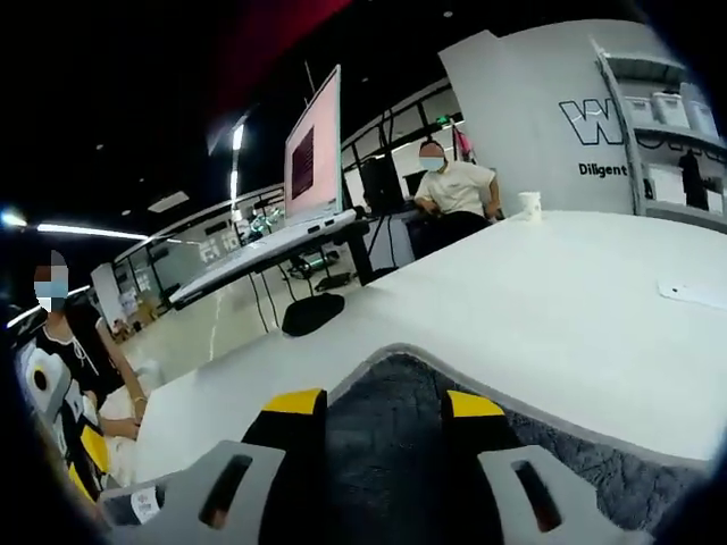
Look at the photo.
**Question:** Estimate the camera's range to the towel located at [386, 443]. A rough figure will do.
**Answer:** 12 cm

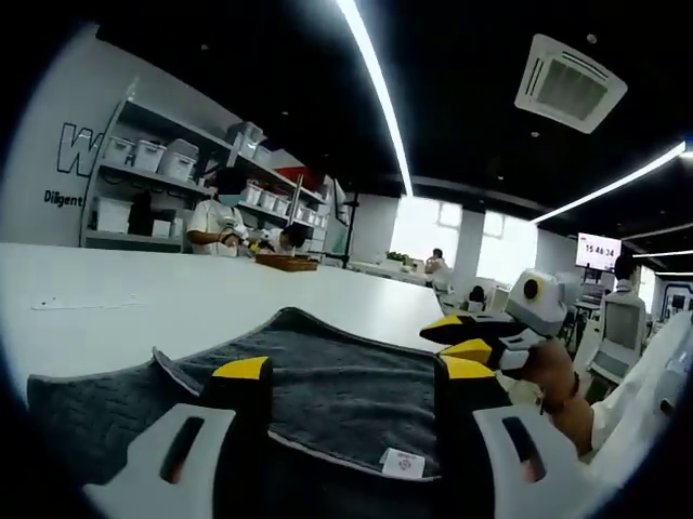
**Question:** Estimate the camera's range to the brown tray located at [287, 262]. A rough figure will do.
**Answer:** 115 cm

